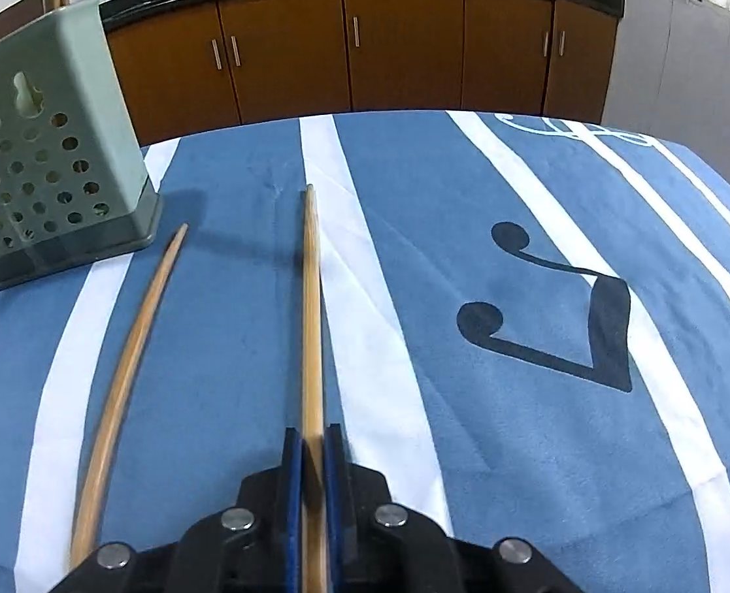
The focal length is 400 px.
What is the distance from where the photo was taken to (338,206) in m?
0.222

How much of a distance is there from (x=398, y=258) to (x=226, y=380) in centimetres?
9.8

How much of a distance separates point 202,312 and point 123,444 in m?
0.068

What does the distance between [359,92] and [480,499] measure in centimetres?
138.2

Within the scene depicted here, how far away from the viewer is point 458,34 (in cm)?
116.0

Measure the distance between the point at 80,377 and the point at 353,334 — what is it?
0.398 feet

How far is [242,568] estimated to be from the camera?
0.058 meters

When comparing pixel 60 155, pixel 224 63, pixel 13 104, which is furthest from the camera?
pixel 224 63

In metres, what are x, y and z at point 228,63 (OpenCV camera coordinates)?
(-0.399, -0.755, 1.065)

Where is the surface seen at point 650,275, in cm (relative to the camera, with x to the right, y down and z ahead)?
(16.8, -1.7, 19.2)

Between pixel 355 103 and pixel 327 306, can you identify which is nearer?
pixel 327 306

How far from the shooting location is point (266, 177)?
248mm

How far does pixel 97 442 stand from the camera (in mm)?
117

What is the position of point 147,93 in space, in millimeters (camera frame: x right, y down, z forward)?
(-669, -687, 1043)

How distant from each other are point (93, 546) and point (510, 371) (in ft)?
0.546

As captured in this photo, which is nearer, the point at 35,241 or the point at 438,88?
the point at 35,241

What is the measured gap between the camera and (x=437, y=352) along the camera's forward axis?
153mm

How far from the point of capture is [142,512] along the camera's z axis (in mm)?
104

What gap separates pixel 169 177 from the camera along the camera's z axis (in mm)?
257

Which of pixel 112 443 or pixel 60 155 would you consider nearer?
pixel 112 443

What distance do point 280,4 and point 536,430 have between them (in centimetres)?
130.5

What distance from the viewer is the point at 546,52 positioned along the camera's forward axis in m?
1.237

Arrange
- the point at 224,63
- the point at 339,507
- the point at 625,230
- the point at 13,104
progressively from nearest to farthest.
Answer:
the point at 339,507 < the point at 13,104 < the point at 625,230 < the point at 224,63
